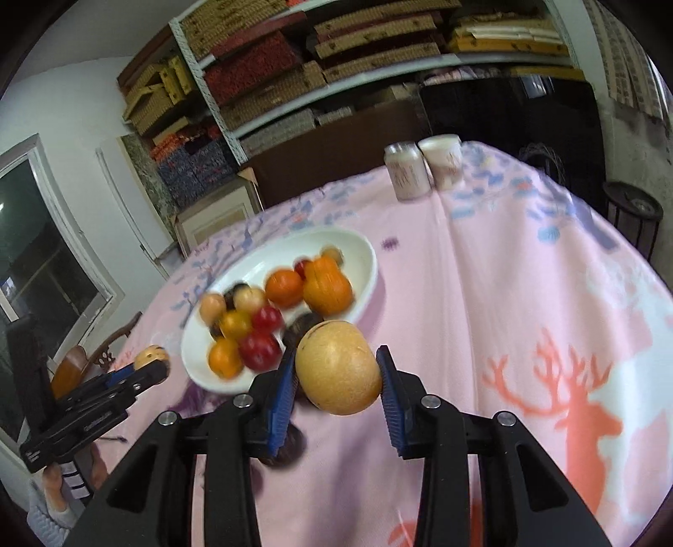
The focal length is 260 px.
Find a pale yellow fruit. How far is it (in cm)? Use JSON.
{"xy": [335, 363], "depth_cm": 9.6}
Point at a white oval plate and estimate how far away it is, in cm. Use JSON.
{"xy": [253, 268], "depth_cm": 38.2}
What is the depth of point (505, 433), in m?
0.056
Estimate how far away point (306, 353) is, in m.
0.103
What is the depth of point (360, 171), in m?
1.093
